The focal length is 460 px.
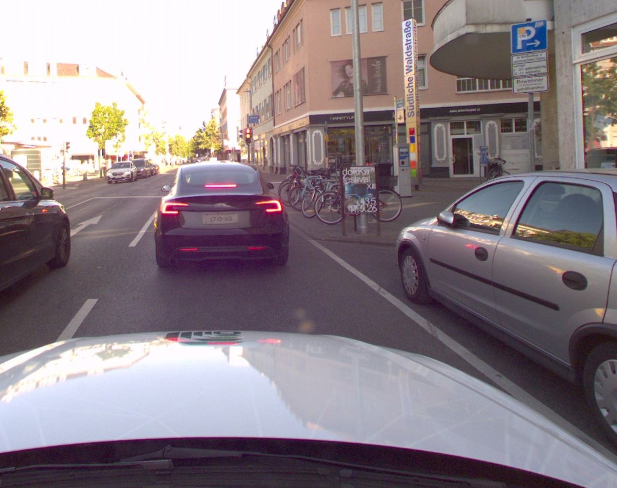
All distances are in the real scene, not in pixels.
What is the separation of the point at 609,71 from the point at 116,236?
948cm

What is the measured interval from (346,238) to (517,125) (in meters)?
20.9

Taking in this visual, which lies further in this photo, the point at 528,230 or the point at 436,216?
the point at 436,216

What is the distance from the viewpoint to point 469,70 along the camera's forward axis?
45.5 ft

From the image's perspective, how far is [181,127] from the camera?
60715 millimetres

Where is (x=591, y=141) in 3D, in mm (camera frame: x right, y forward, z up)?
(4797, 9400, 1878)

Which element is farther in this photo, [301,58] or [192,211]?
[301,58]

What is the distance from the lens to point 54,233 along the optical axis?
582cm

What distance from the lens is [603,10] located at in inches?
329

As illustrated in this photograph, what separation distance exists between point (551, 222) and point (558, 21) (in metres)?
7.38

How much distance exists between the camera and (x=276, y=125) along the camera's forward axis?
3817 cm

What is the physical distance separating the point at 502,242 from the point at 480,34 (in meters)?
7.11

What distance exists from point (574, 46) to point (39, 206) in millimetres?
9311

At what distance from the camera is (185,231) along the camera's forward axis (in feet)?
18.7

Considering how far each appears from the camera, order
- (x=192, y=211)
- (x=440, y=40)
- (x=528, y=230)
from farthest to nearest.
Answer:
(x=440, y=40)
(x=192, y=211)
(x=528, y=230)

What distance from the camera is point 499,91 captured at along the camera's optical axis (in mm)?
25963

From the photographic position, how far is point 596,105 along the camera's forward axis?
926 cm

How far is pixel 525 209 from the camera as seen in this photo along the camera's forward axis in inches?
143

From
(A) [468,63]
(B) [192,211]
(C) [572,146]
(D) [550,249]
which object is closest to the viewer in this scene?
(D) [550,249]

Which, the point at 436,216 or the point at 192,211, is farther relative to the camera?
the point at 192,211

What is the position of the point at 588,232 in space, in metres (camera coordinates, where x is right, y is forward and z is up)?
(1.52, 3.13, 0.11)

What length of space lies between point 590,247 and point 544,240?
348mm

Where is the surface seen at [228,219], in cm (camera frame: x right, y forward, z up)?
(-103, 583, 29)
